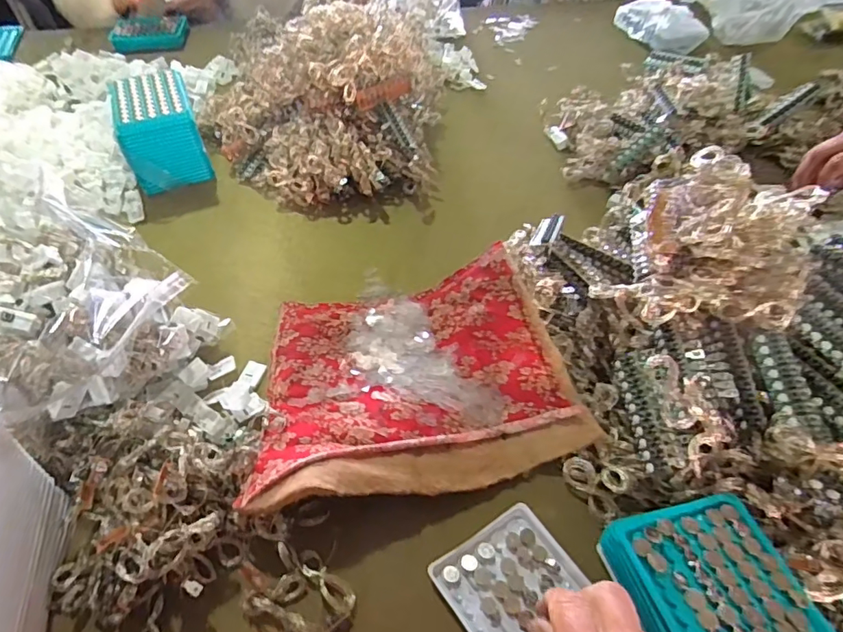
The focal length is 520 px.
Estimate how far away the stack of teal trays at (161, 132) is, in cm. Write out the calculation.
Endpoints: (137, 75), (174, 189)
Physical size ≈ 15.6 cm
Size in the image = √((174 - 137)² + (189 - 75)²) = 120 px
Distance from the camera = focal length × physical size / size in the image = 520 × 15.6 / 120 = 67.6 cm
